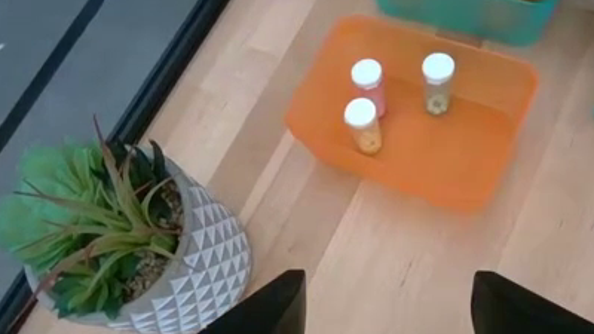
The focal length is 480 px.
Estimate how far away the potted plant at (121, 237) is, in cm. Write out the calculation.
Actual size ≈ 12.3 cm
Edges: (55, 309), (182, 172)
Apparent size = √((182 − 55)² + (309 − 172)²) = 187 px
Depth = focal length × actual size / apparent size = 480 × 12.3 / 187 = 31.6 cm
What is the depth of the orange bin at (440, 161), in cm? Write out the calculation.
Actual size ≈ 19.5 cm
Edges: (310, 71), (512, 145)
Apparent size = √((512 − 310)² + (145 − 71)²) = 215 px
Depth = focal length × actual size / apparent size = 480 × 19.5 / 215 = 43.5 cm
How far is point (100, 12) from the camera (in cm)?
178.2
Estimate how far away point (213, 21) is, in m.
0.54
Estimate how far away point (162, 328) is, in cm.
37.0
